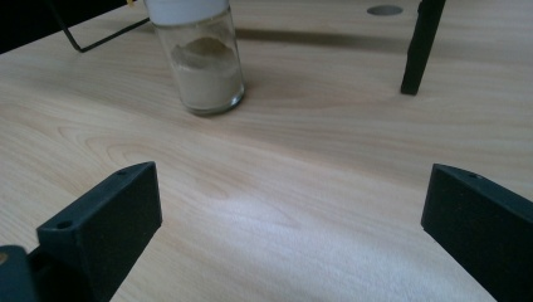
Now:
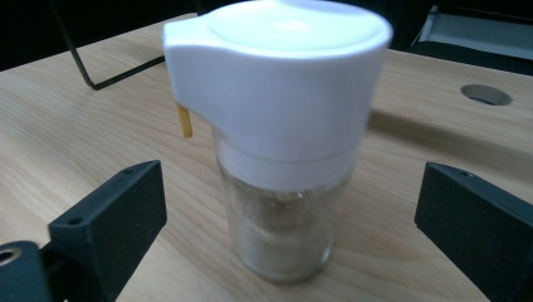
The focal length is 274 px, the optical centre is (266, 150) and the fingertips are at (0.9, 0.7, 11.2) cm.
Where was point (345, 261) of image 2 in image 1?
[254, 103]
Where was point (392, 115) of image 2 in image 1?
[306, 31]
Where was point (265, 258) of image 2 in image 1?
[194, 90]
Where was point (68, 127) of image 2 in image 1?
[65, 75]
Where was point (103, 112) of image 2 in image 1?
[90, 63]
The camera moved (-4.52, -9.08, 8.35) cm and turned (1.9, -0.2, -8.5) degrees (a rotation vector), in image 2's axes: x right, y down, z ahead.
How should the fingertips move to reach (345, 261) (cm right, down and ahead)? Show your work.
In image 1: (254, 103)
Lens distortion: small
With the camera's turn undone = (254, 103) rotated by (-1.9, 0.2, 8.5) degrees = (261, 111)
Disparity in y = 111 - 261 = -150 px
Pixels from centre = 111 - 150 = -39 px
Depth = (focal length × move down - pixels from centre × move ahead) / disparity = (274 × (-9.08) - (-39) × 8.35) / (-150) = (-2487.92 - (-325.65)) / (-150) = -2162.27 / (-150) = 14.4 cm
Right of the camera = (x - centre x) × depth / focal length = (345 - 266) × 14.4 / 274 = 4.2 cm
Down from the camera = (y - centre y) × depth / focal length = (261 - 150) × 14.4 / 274 = 5.8 cm
From the fingertips = (right, down, depth) - fingertips = (4.2, 5.8, 14.4) - (0.9, 0.7, 11.2) = (3.3, 5.1, 3.2) cm
Between the fingers? no
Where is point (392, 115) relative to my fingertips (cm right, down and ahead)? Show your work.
In image 1: (306, 31)
Lens distortion: small
With the camera's turn undone = (306, 31) rotated by (-1.9, 0.2, 8.5) degrees = (323, 49)
Disparity in x = 323 - 392 = -69 px
Pixels from centre = 323 - 266 = 57 px
Depth = (focal length × move right - pixels from centre × move ahead) / disparity = (274 × (-4.52) - 57 × 8.35) / (-69) = (-1238.48 - 475.95) / (-69) = -1714.43 / (-69) = 24.8 cm
Right of the camera ≈ 11.6 cm
Down from the camera ≈ -3.3 cm
From the fingertips = (right, down, depth) - fingertips = (11.6, -3.3, 24.8) - (0.9, 0.7, 11.2) = (10.7, -4.0, 13.6) cm
Between the fingers? no
